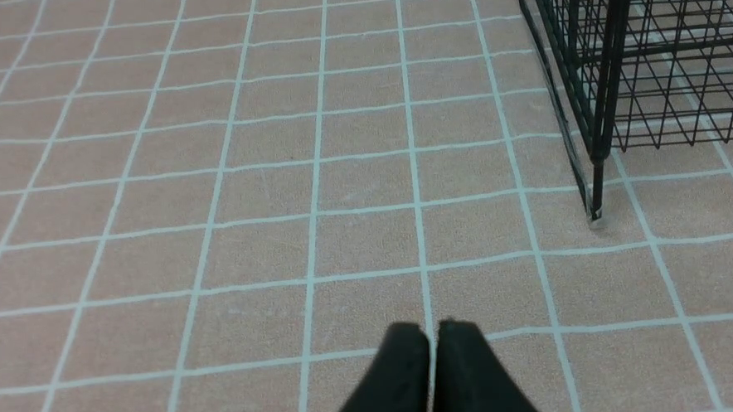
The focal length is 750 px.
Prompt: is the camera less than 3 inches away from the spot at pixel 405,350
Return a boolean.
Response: false

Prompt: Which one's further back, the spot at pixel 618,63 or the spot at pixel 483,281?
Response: The spot at pixel 483,281 is farther.

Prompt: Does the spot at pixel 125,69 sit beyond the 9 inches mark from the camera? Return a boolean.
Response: true

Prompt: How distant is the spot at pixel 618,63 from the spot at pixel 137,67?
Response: About 11.6 inches, straight-line.

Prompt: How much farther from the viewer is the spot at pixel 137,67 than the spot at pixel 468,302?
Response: 6.1 inches behind.

